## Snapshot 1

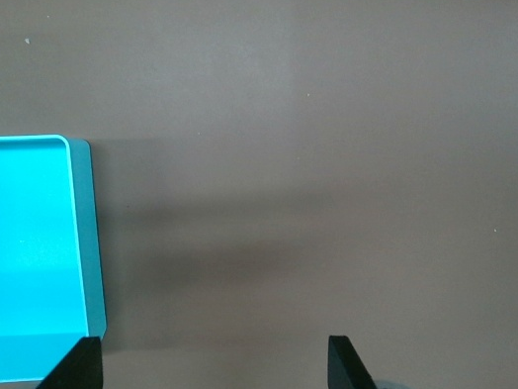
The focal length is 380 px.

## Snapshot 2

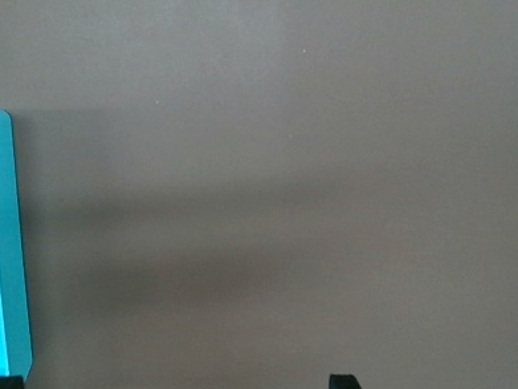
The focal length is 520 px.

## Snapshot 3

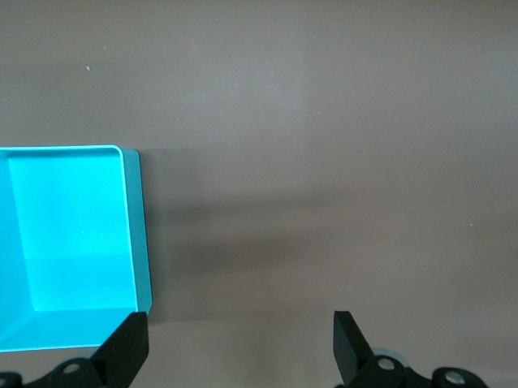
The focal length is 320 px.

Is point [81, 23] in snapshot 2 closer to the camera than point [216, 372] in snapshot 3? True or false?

true

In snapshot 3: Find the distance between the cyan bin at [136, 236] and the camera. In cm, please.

50.3

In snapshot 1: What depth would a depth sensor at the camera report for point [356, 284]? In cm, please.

62.1

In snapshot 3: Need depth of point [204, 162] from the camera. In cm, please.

55.4

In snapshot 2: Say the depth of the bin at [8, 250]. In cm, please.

49.2

